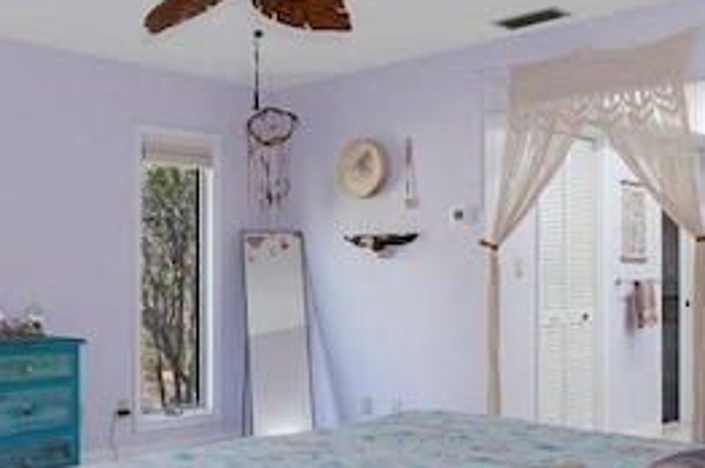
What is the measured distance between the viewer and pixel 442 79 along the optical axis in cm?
533

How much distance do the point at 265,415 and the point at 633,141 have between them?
111 inches

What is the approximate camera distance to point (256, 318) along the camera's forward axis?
579cm

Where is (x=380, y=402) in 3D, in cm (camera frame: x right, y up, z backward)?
(16, -108, -562)

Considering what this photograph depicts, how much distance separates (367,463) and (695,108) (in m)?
3.67

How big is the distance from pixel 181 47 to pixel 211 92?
85 centimetres

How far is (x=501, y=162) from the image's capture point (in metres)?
5.09

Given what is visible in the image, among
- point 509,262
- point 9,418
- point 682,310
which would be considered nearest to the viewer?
point 9,418

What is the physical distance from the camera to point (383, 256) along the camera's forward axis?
18.4 ft

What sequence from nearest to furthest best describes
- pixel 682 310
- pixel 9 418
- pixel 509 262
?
pixel 9 418 → pixel 509 262 → pixel 682 310

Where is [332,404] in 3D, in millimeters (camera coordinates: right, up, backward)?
(-154, -1159, -5901)

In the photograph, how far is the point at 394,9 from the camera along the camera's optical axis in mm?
4433

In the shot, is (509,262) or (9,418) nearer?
(9,418)

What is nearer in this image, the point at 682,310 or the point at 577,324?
the point at 577,324

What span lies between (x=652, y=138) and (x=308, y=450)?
2642 mm

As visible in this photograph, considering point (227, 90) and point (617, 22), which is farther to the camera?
point (227, 90)

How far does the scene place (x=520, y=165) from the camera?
4.94m

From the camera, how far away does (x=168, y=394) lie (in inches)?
223

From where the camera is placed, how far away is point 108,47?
4.99 metres

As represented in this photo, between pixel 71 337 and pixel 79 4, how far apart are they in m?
1.86

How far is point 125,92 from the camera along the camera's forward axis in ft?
17.5

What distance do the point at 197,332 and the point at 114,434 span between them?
3.07 ft

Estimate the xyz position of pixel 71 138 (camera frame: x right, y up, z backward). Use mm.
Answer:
(-1674, 565, -5059)
